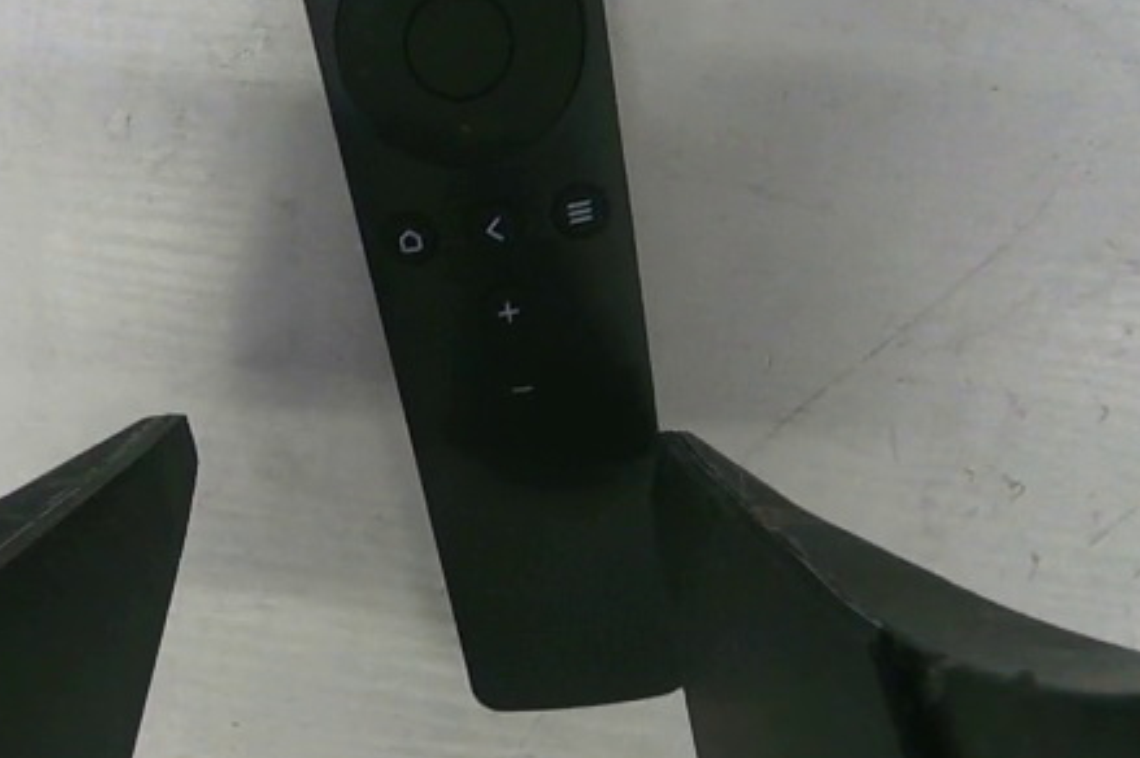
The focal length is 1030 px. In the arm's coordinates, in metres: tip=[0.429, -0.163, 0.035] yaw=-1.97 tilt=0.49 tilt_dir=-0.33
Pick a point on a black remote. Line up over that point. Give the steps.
Black remote: pixel (471, 190)
Where the gripper would land: (421, 421)
Offset right in the image ≈ 0.007 m
Offset up in the image ≈ 0.037 m
Image right, in the arm's axes = (cos(yaw), sin(yaw)) = (cos(-1.97), sin(-1.97)) = (-0.389, -0.921)
Image up, in the arm's axes = (-sin(yaw), cos(yaw)) = (0.921, -0.389)
Move = offset right × image right + offset up × image up = 0.007 × (-0.389, -0.921) + 0.037 × (0.921, -0.389) = (0.031, -0.021) m
Goal = tip + move = (0.429, -0.163) + (0.031, -0.021) = (0.460, -0.184) m
Distance to move = √(0.031² + (-0.021)²) = 0.037 m
Lined up to begin with (within 0.02 m)? 0.037 ≥ 0.02, so no
